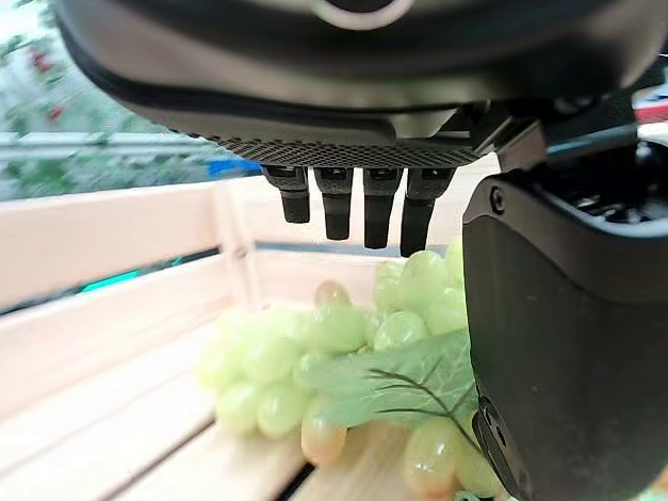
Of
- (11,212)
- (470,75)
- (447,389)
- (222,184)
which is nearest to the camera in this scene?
(470,75)

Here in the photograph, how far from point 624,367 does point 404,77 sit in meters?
0.05

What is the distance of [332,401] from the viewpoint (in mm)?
130

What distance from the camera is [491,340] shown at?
7.6 cm

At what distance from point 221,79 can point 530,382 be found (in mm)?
78

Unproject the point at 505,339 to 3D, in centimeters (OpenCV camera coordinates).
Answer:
(3.8, 2.0, 6.9)

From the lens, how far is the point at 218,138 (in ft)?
0.23

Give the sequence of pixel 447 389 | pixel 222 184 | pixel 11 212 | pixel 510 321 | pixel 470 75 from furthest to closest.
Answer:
pixel 222 184
pixel 11 212
pixel 447 389
pixel 510 321
pixel 470 75

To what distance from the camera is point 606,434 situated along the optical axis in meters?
0.05

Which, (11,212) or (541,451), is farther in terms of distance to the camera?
(11,212)

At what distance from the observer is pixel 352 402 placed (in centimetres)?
12.7

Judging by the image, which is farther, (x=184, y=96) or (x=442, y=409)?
(x=442, y=409)

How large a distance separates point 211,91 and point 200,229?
28.9cm

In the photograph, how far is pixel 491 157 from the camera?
0.18m

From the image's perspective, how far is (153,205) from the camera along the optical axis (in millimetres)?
287

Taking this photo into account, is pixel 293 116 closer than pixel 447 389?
Yes

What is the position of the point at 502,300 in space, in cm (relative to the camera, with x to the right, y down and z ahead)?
(3.7, 1.1, 6.8)

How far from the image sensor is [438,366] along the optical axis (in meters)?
0.12

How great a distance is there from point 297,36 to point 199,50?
0.01m

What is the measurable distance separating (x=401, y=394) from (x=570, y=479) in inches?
2.61

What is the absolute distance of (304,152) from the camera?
8.0cm

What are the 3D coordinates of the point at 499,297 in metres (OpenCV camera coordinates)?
(0.037, 0.010, 0.069)

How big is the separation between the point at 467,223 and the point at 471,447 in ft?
0.30
